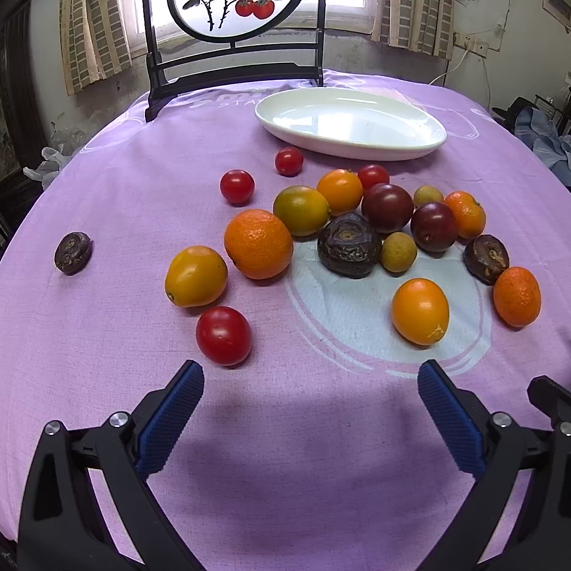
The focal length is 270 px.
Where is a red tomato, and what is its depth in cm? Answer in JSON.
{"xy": [223, 336], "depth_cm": 13.0}
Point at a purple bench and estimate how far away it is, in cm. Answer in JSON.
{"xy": [314, 439], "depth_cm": 12.4}
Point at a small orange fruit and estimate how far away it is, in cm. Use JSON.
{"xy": [421, 311], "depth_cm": 13.8}
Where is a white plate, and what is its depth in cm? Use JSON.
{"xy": [352, 125], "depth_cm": 32.0}
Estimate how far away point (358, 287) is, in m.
0.178
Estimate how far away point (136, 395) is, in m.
0.130
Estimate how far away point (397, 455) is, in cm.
11.8
